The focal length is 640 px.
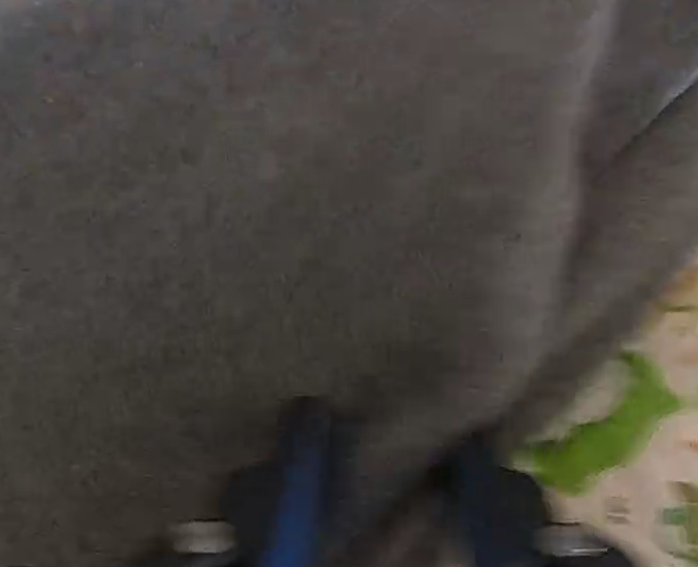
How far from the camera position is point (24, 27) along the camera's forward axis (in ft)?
0.434

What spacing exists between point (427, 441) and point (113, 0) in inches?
4.90

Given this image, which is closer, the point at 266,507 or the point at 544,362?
the point at 266,507

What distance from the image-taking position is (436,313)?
12.4 cm

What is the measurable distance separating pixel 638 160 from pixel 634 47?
0.035m

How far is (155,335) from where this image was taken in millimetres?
119

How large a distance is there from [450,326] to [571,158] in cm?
5.2

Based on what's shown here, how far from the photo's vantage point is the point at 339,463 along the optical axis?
0.111 m

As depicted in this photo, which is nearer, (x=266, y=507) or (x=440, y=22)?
(x=266, y=507)

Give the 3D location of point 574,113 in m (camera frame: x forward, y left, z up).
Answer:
(0.142, -0.054, 0.041)

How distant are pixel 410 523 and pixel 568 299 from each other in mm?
58

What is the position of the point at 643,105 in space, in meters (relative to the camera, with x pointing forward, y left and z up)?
(0.148, -0.077, 0.046)

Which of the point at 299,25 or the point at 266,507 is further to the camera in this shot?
the point at 299,25

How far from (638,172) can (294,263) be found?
0.289 feet

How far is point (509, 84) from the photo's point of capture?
0.460ft

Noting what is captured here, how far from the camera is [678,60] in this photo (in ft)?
0.501

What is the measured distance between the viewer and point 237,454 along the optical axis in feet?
0.379

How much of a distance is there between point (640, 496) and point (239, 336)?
9.3 centimetres

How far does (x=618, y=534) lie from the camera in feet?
0.401

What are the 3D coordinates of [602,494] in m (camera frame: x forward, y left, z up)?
(0.125, -0.054, -0.047)

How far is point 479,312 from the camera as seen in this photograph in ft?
0.409
